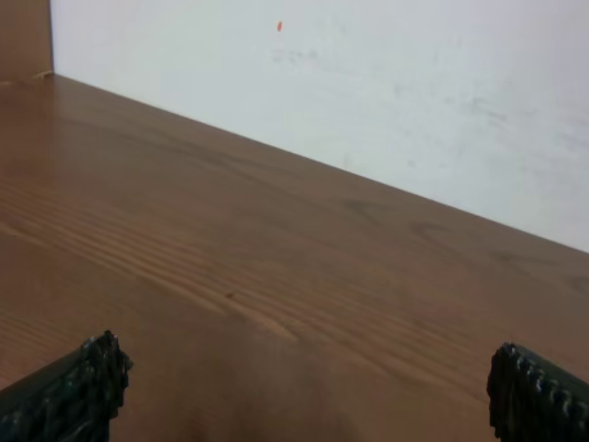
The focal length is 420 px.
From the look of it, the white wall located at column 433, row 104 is 0.55 meters from the camera.
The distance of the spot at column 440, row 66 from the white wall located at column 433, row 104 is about 0.05 meters.
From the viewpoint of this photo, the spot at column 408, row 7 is 0.51 meters away.
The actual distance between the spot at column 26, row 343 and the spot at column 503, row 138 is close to 0.56 meters.
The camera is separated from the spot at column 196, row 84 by 0.63 meters.
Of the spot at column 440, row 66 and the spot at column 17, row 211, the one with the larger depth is the spot at column 440, row 66.
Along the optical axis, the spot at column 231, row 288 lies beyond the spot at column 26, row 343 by 0.09 meters.
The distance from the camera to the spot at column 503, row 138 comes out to 0.55 meters.
